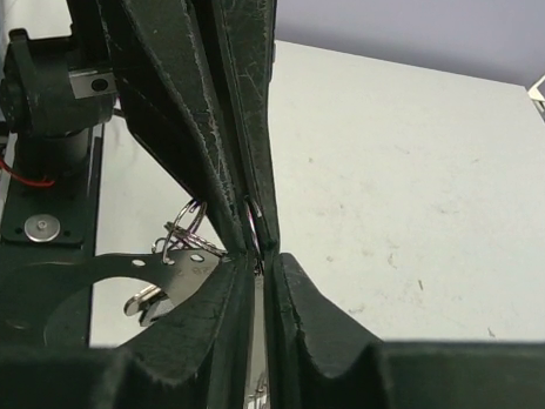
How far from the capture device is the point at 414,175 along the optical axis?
2.194ft

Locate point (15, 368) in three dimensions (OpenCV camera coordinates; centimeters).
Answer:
(-1.7, 1.1, 3.3)

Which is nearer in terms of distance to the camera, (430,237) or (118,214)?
(118,214)

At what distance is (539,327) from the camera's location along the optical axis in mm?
589

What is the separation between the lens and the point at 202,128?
14.1cm

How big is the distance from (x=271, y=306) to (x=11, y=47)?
35.4 cm

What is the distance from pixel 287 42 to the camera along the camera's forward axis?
0.752 metres

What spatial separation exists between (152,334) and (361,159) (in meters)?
0.590

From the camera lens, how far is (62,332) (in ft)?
1.358

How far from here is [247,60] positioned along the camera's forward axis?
14.3cm

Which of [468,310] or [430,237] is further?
[430,237]

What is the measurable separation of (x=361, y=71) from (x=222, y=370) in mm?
733

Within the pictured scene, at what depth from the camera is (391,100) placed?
2.460 feet

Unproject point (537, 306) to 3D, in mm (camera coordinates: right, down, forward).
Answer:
(315, 121, 607)

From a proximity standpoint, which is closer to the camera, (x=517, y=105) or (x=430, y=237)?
(x=430, y=237)

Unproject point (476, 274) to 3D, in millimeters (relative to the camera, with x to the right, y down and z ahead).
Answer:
(241, 83, 605)

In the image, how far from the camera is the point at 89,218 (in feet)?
1.572

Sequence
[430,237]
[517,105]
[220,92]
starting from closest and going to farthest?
[220,92] → [430,237] → [517,105]

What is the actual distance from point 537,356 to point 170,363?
0.050 m

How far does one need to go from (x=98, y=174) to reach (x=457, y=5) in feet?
1.890

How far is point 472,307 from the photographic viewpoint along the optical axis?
0.574 m

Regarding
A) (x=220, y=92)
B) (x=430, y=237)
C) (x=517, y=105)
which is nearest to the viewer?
(x=220, y=92)
